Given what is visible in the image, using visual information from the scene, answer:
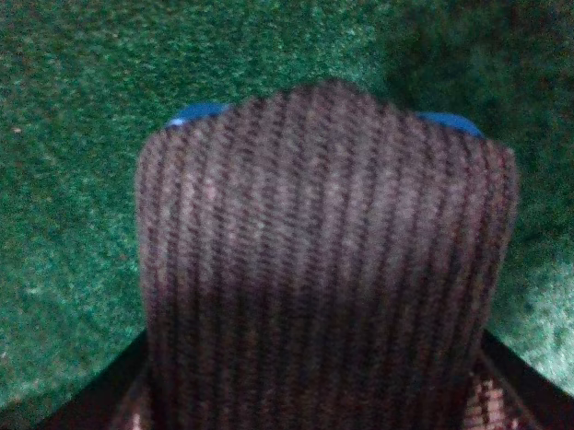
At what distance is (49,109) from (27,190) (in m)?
0.03

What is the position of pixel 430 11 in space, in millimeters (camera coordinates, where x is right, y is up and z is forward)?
(38, 54, 149)

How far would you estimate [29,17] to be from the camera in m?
0.15

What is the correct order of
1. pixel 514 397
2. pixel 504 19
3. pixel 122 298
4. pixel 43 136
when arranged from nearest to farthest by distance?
pixel 514 397 → pixel 504 19 → pixel 43 136 → pixel 122 298

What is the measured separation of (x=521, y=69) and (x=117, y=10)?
4.38 inches

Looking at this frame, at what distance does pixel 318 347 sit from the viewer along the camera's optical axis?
0.08 meters

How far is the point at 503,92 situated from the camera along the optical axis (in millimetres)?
157

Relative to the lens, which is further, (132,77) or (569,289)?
(569,289)

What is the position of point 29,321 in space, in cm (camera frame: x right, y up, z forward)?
(-9.2, -3.8, 20.0)

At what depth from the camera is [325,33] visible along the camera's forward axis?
152 mm

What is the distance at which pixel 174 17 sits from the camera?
0.499 ft

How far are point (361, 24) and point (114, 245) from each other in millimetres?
104

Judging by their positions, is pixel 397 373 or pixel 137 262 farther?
pixel 137 262

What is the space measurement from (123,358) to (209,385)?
0.01 metres

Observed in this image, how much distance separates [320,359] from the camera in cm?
8.4

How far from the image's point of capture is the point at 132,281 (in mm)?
191

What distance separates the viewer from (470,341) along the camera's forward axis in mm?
86

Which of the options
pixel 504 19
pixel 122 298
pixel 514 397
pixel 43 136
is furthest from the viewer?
pixel 122 298

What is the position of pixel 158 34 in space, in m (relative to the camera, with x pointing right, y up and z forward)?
(-0.035, 0.050, 0.154)

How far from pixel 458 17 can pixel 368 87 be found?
29 millimetres

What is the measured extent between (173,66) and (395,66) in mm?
62

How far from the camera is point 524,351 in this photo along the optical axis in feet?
0.64
